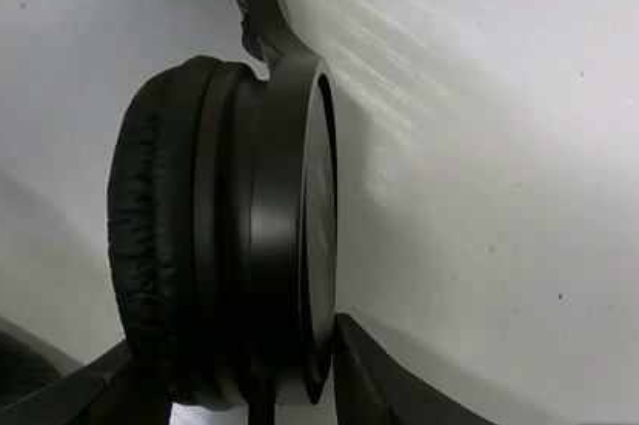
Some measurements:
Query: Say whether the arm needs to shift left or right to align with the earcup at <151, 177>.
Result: To bring the tool in line with the earcup at <151, 177>, nudge it left.
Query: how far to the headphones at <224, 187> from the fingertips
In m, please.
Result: Distance from the claw tips to the headphones at <224, 187> is estimated at 0.057 meters.
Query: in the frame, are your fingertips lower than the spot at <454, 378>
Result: No.
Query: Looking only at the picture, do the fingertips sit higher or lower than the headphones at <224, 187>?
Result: The fingertips are lower in the picture.
